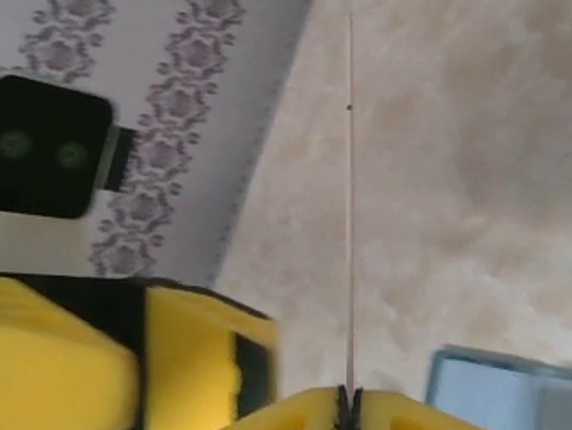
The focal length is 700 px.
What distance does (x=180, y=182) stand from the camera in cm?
78.9

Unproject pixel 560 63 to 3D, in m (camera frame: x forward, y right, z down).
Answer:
(0.376, 0.154, -0.085)

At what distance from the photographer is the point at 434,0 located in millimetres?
511

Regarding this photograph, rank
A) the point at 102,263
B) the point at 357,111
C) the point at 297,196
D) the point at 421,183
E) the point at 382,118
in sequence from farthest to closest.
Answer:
the point at 102,263 > the point at 297,196 > the point at 357,111 > the point at 382,118 > the point at 421,183

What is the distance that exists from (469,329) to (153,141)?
1.579 ft

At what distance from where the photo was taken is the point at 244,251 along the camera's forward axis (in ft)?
2.212

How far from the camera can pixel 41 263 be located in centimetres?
23.0

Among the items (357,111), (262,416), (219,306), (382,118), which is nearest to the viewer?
(262,416)

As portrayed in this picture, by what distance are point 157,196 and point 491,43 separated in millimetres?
447

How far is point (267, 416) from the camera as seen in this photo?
8.3 cm

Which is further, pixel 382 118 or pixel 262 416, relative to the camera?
pixel 382 118

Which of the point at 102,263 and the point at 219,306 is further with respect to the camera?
the point at 102,263

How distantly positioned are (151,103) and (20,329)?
635 mm

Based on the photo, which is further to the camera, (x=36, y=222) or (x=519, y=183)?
(x=519, y=183)

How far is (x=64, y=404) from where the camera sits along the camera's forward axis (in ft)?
0.497

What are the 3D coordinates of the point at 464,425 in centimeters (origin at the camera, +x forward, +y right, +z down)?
(7.9, 2.0, 2.4)

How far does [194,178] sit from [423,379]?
0.451m

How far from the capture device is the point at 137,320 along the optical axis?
0.222 m

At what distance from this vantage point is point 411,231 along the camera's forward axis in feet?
1.492

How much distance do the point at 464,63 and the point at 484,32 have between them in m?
0.024

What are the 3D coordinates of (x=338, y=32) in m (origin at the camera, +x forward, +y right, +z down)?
(0.638, 0.049, -0.169)

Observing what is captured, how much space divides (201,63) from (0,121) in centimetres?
58.9

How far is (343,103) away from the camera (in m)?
0.589
